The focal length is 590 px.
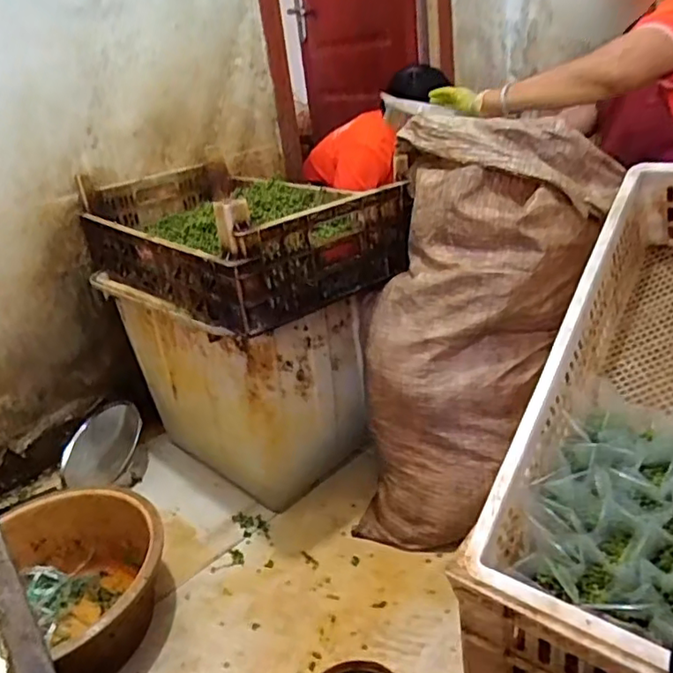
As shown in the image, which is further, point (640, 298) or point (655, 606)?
point (640, 298)

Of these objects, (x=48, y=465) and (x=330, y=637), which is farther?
(x=48, y=465)

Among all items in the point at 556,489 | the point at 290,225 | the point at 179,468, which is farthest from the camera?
the point at 179,468

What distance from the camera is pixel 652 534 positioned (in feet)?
1.99

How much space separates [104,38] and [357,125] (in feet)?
2.62

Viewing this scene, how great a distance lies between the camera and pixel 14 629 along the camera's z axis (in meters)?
0.45

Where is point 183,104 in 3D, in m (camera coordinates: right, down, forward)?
(-0.358, -0.545, 1.360)

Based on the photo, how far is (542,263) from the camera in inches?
34.10

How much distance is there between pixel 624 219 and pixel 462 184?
0.23 metres

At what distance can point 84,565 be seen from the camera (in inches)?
42.62

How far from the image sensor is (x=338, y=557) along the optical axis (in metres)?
1.06

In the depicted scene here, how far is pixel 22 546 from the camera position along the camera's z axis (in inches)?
41.87

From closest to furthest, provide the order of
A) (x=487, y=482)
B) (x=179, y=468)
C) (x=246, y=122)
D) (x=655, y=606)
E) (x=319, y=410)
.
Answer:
1. (x=655, y=606)
2. (x=487, y=482)
3. (x=319, y=410)
4. (x=179, y=468)
5. (x=246, y=122)

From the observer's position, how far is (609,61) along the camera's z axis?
987mm

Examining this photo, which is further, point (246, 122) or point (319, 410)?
point (246, 122)

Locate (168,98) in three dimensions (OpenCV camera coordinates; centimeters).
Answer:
(-38.5, -54.7, 133.0)

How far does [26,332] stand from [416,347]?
858 mm

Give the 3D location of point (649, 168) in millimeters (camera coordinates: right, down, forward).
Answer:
(451, -243, 852)

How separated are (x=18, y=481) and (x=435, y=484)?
3.083ft

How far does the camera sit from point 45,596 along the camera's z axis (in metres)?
0.99

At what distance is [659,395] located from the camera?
0.81 meters

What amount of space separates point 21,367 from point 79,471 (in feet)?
0.86

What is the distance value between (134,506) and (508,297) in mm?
752
